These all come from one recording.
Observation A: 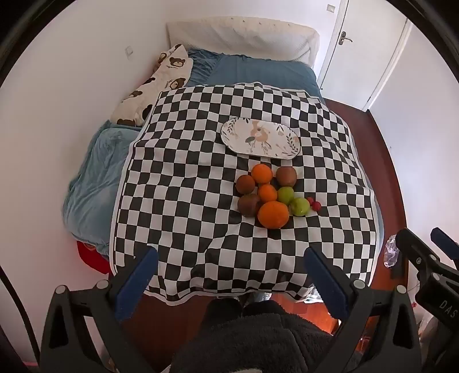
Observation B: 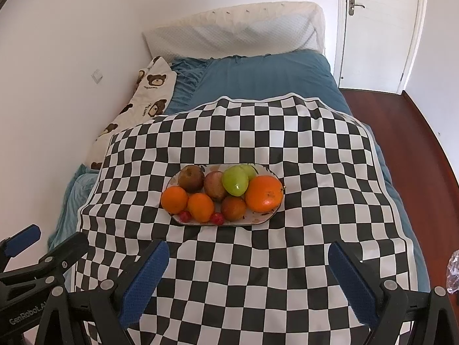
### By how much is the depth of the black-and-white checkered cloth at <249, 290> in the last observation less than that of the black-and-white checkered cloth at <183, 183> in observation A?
16.1 cm

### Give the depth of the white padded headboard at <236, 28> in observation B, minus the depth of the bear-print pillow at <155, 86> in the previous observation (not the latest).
19.6 cm

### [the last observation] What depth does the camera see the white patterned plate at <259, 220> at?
43.3 cm

